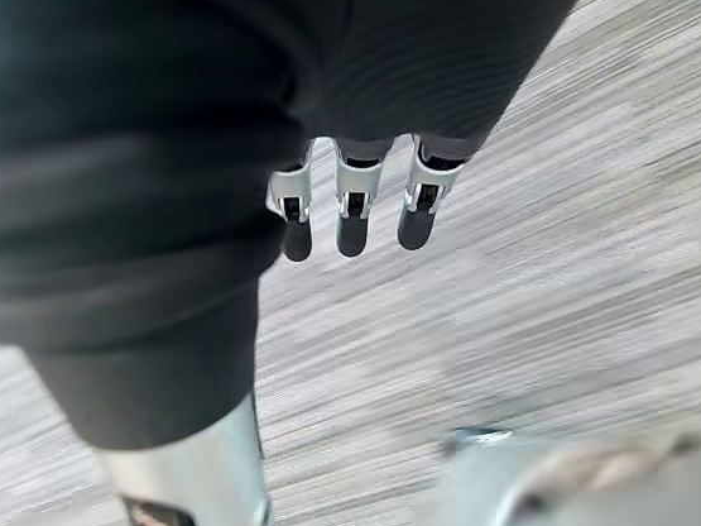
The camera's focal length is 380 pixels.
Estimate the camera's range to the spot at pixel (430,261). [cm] Approx. 52.8 cm.
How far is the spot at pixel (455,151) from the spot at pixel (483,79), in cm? Approx. 4.1 cm.
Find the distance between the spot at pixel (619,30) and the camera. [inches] Approx. 19.8 in.
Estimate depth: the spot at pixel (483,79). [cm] Approx. 8.0 cm.
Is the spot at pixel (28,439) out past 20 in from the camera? Yes.
